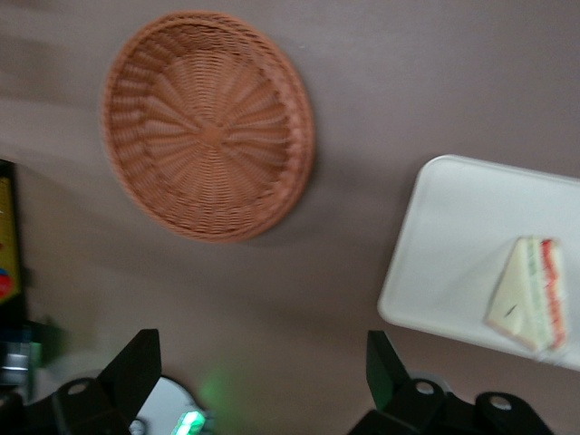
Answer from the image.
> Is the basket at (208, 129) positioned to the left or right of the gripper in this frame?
Left, judging by the image.
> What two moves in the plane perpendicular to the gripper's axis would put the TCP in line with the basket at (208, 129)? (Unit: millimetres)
Move the gripper 103mm to the left and 126mm up.
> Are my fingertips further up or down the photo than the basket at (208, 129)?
The fingertips are further down in the photo.
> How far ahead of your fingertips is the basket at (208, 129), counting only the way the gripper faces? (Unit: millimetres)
About 353mm, forward only.
